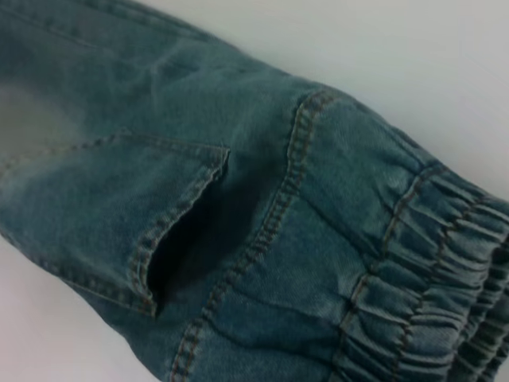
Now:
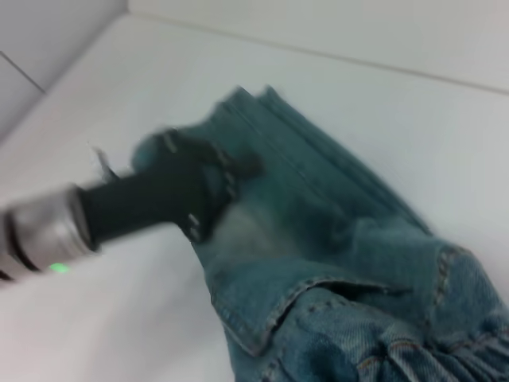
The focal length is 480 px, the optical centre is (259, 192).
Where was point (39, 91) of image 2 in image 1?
out of view
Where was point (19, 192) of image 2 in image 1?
out of view
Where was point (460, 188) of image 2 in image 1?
[244, 43]
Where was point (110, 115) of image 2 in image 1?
out of view
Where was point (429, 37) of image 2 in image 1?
out of view
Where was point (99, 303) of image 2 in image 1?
out of view
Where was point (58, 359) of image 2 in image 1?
out of view
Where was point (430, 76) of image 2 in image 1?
out of view
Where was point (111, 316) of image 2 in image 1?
out of view
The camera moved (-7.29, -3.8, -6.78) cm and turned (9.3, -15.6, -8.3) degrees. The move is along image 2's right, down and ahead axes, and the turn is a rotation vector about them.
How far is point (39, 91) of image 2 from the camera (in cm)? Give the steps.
Match in image 1: out of view, so can't triangulate
Estimated depth ≈ 83.3 cm
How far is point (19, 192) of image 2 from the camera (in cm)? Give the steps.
Match in image 1: out of view, so can't triangulate
Estimated depth ≈ 68.9 cm
